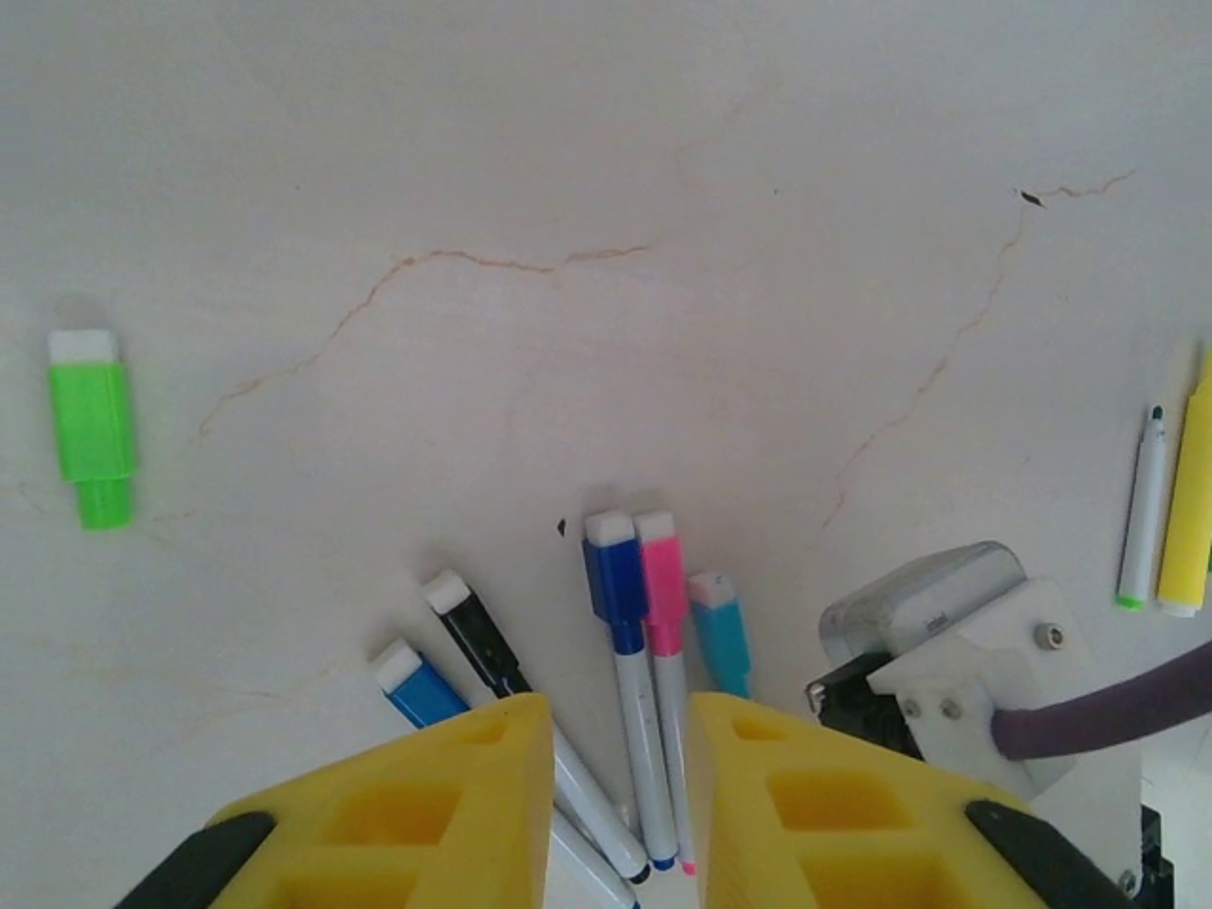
(1) Before I go further, how long is the green marker near (89, 396) in mm? Roughly is fine.
Solution: 41
(2) i need the depth for the green marker near (89, 396)
Answer in mm. Roughly is fine.
Solution: 151
